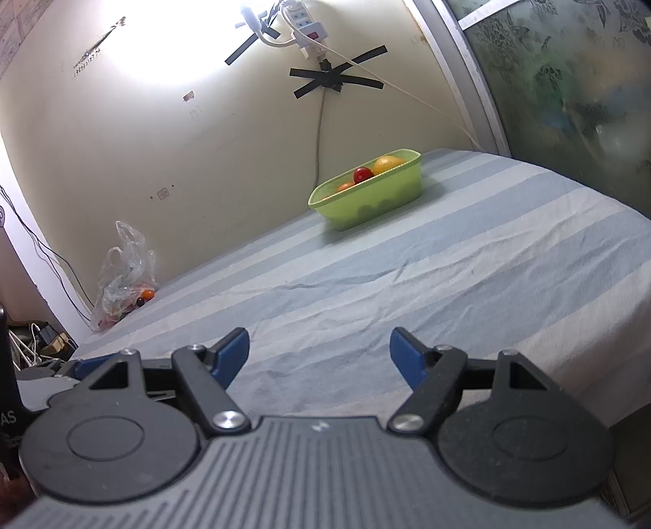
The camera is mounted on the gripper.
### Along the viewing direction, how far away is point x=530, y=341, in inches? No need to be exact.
Around 5 inches.

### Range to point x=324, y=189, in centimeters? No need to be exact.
Maybe 48 centimeters.

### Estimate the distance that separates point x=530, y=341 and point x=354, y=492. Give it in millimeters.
My estimate is 141 millimeters.

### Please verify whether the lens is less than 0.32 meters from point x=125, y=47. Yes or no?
no

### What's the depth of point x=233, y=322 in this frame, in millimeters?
Close to 309 millimeters.

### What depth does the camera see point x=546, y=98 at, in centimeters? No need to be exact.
Point x=546, y=98 sits about 36 centimeters away.

